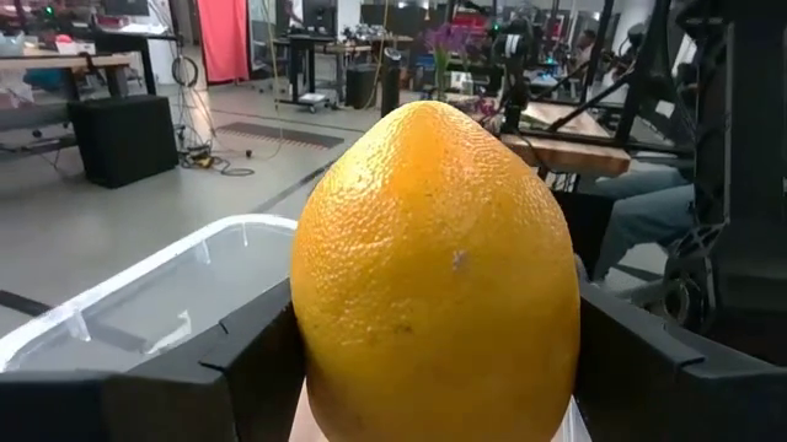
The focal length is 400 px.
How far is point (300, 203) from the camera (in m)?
2.662
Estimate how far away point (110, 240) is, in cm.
210.3
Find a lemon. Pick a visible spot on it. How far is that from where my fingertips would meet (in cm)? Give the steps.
Where the fingertips would meet: pixel (432, 293), depth ≈ 11.0 cm
Lemon: pixel (438, 270), depth ≈ 6.9 cm
Ahead = object depth - fingertip depth = 6.9 - 11.0 = -4.1 cm
Right of the fingertips ≈ -0.3 cm
Down from the fingertips ≈ -1.1 cm
Distance = √(ahead² + right² + down²) = √((-4.1)² + (-0.3)² + (-1.1)²) = 4.3 cm
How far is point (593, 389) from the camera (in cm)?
8.2
